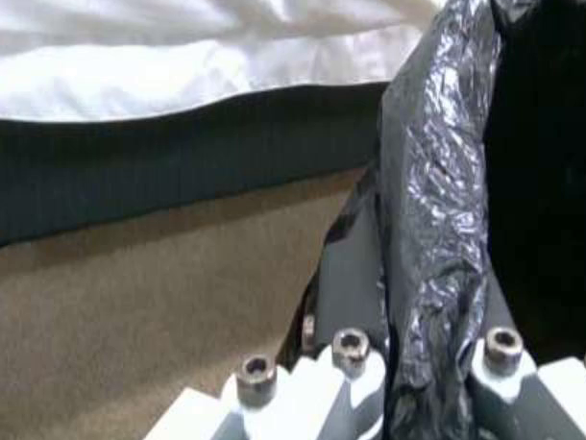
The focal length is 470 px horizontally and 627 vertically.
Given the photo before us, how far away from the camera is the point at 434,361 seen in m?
0.087

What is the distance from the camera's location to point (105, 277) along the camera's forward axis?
56.7 centimetres

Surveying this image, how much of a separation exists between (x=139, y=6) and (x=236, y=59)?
0.196 feet

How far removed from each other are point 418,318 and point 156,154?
262 millimetres

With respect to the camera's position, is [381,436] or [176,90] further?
[176,90]

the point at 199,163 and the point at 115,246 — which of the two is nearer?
the point at 199,163

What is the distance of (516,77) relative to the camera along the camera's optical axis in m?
0.161

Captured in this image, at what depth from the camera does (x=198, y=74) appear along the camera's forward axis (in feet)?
0.813

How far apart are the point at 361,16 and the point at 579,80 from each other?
0.128 meters

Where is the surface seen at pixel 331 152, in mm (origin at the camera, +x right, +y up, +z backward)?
(35, 45, -416)

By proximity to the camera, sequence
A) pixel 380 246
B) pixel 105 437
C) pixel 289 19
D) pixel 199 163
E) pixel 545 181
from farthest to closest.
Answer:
1. pixel 105 437
2. pixel 199 163
3. pixel 289 19
4. pixel 545 181
5. pixel 380 246

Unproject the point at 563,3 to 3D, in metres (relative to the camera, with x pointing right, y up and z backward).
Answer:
(0.086, 0.052, -0.141)

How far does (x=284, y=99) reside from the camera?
347mm

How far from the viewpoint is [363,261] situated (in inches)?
4.43

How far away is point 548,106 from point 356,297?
122mm

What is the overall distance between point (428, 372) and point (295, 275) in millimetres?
551

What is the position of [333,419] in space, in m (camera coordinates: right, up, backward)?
(0.007, -0.025, -0.078)

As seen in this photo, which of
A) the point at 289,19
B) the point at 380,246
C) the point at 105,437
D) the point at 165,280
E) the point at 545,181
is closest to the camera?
the point at 380,246

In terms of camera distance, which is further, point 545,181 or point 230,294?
point 230,294

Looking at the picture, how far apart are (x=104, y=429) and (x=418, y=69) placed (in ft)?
1.529

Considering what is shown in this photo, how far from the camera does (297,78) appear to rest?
0.942 feet

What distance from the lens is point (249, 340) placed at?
1.882 ft

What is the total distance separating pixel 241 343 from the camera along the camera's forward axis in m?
0.569
